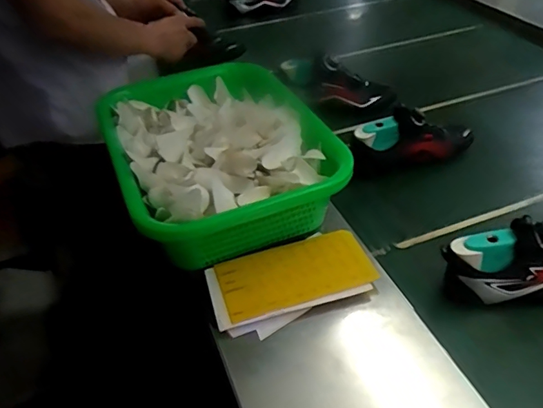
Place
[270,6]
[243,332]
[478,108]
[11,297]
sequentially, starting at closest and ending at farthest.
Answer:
[243,332], [478,108], [11,297], [270,6]

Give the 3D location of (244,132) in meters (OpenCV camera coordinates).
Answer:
(-0.038, -0.102, 0.681)

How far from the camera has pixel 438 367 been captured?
51.1 centimetres

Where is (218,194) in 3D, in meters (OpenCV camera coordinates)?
(-0.066, -0.012, 0.601)

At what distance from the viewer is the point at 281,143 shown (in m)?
0.67

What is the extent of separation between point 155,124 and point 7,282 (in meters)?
0.85

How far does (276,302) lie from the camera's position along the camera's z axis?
0.57 meters

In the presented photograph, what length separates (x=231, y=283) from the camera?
59.4 cm

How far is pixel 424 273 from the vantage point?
26.04 inches

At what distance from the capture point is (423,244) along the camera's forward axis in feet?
2.27

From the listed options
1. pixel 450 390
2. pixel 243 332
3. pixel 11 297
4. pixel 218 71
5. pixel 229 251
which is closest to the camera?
pixel 450 390

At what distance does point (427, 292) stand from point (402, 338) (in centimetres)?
13.0

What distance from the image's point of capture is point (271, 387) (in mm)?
513

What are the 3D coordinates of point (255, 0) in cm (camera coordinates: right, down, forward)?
(-5.0, -61.9, 144.8)

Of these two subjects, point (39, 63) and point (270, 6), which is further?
point (270, 6)

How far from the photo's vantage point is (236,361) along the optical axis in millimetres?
534

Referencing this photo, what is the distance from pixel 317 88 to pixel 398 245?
42.1 centimetres

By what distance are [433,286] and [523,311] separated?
0.11m

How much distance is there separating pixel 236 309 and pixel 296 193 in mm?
156

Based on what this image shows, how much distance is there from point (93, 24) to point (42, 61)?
119 mm

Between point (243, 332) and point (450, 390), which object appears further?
point (243, 332)

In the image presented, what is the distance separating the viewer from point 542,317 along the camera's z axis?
58.0 cm
